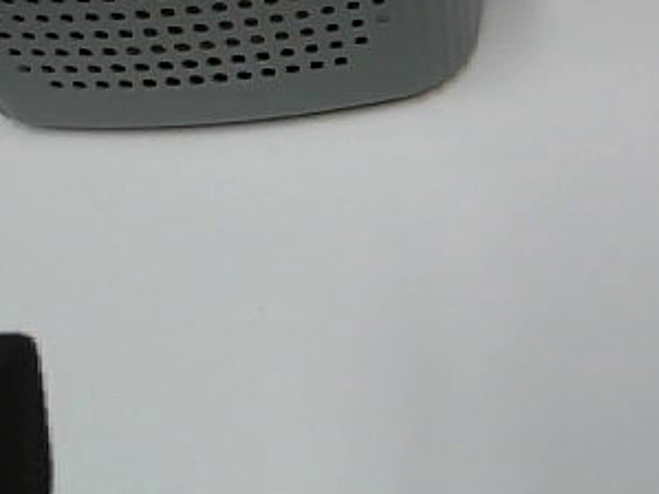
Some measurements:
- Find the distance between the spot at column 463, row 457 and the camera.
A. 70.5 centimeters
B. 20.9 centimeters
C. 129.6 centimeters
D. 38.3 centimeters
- D
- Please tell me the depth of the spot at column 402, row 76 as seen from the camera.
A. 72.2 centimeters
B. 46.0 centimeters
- B
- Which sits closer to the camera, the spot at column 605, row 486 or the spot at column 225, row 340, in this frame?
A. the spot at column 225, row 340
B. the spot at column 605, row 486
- B
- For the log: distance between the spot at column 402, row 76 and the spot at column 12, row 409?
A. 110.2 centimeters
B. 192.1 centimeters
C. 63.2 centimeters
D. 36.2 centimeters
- D
